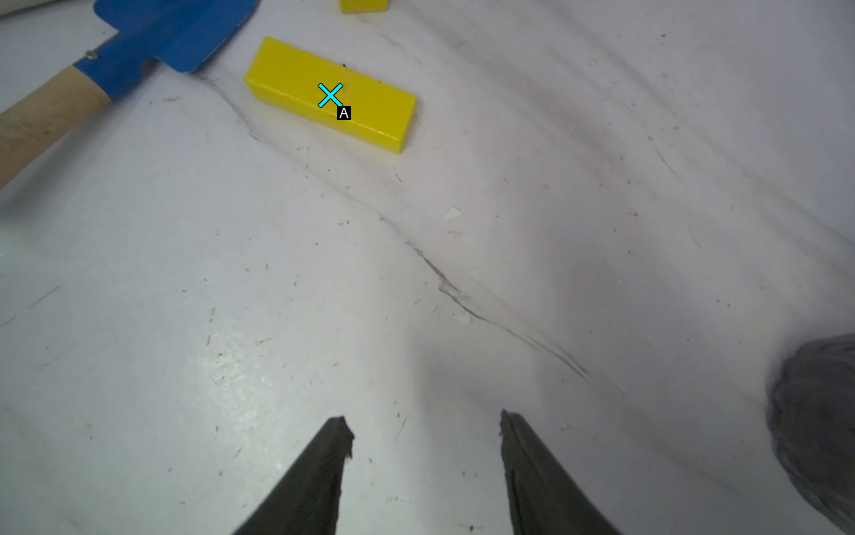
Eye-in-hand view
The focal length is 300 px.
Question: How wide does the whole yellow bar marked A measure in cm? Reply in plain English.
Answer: About 3.5 cm, judging by the image.

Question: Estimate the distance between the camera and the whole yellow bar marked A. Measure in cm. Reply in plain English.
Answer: That's 16.9 cm.

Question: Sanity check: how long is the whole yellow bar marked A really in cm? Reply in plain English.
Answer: Roughly 9.4 cm.

